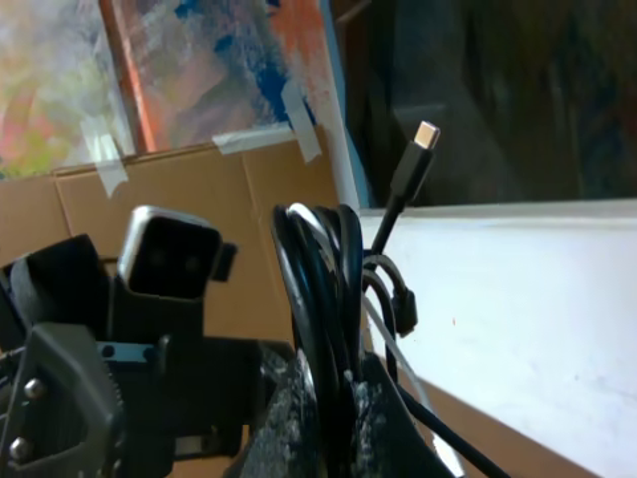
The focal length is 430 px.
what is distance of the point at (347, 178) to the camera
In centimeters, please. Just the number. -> 110
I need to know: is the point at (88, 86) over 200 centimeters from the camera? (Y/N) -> N
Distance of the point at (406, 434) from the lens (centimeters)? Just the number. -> 6
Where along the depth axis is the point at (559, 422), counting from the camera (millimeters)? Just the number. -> 628
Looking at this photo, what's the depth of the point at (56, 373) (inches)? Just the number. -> 6
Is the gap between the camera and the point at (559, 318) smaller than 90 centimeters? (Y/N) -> Y
